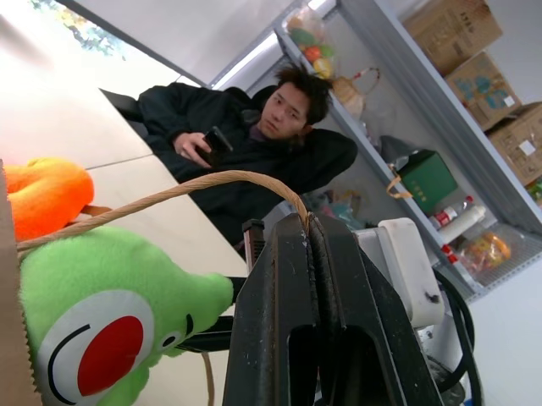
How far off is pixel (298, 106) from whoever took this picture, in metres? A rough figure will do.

1.07 metres.

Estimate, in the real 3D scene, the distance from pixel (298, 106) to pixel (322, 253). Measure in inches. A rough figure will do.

42 inches.

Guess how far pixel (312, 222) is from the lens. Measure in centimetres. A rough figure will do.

9 centimetres.

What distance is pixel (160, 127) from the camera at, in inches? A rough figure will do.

38 inches.

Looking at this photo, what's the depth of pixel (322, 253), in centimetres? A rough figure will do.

7 centimetres.

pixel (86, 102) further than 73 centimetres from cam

No.

